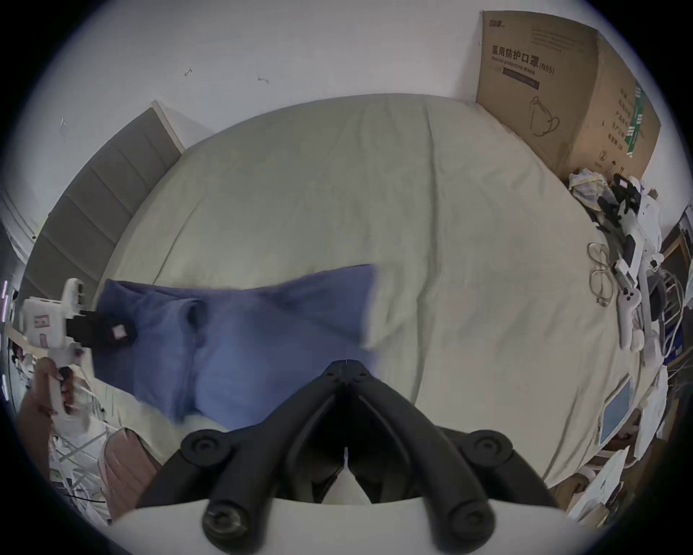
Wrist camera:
true distance the point at <484, 387> to the point at <228, 235> (mm): 411
depth reading for the point at <390, 132> (mm): 398
depth to the point at <281, 202> (mm): 316
estimated depth of the point at <440, 384> (mm): 169
farther from viewpoint the point at <438, 277> vs the point at <228, 235>: point at <228, 235>
camera proximity the point at <484, 387> vs the point at <282, 309>: point at <484, 387>
spatial distance the point at <282, 309> to the point at <440, 384> (mm): 188
